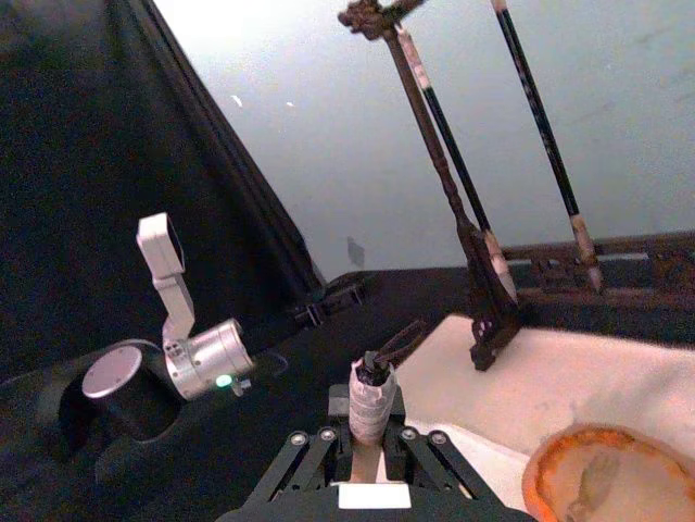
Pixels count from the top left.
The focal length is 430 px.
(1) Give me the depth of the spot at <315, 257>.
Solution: Approximately 1.093 metres
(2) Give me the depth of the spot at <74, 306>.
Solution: Approximately 0.861 metres
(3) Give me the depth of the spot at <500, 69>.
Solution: Approximately 0.486 metres
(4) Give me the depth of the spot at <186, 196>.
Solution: Approximately 0.984 metres
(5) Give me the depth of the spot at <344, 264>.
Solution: Approximately 1.004 metres
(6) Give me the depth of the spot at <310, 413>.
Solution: Approximately 0.520 metres
